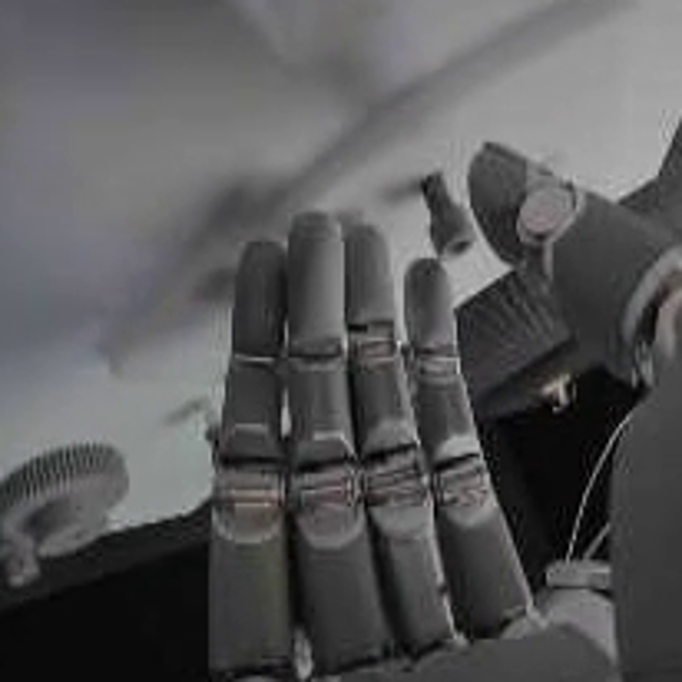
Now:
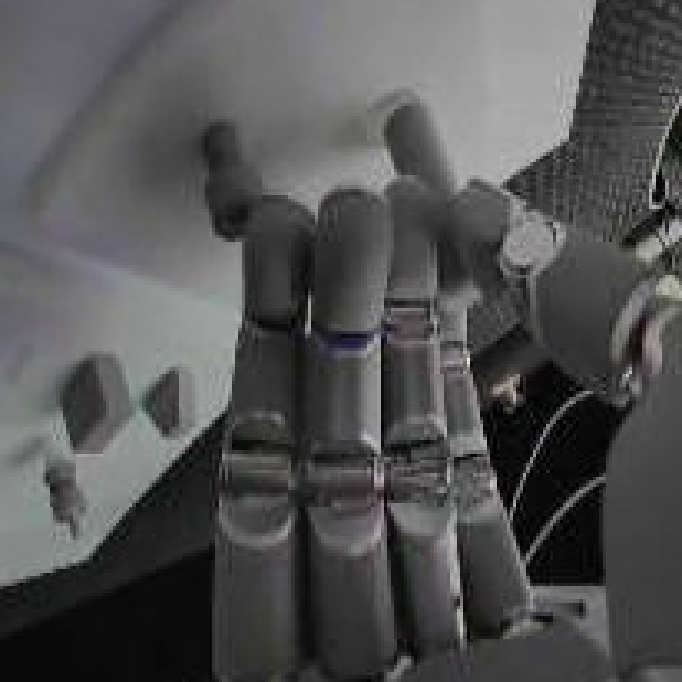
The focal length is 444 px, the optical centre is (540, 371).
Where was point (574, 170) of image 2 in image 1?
[656, 197]
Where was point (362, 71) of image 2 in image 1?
[532, 127]
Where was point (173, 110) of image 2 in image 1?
[403, 146]
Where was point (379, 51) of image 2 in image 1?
[546, 113]
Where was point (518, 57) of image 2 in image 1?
[634, 115]
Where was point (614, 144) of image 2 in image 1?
out of view
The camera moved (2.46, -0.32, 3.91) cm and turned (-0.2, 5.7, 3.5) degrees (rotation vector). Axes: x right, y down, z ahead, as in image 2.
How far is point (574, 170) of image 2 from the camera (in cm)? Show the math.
Same point in image 1: (656, 197)
Lens distortion: too large to triangulate
Estimated depth ≈ 27.5 cm
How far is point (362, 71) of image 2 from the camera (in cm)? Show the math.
Same point in image 1: (532, 127)
Lens distortion: too large to triangulate
Estimated depth ≈ 9.7 cm
